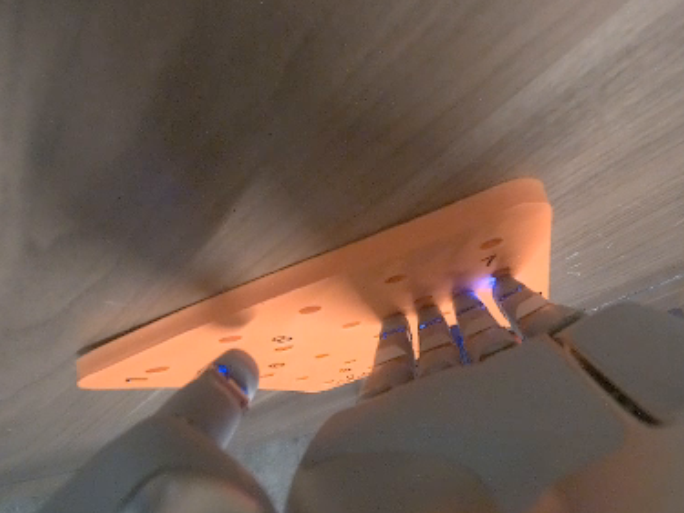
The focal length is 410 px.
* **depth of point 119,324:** 120 millimeters
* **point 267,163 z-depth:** 74 millimeters
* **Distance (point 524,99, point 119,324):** 111 millimeters
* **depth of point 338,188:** 82 millimeters
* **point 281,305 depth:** 109 millimeters
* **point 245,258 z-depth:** 99 millimeters
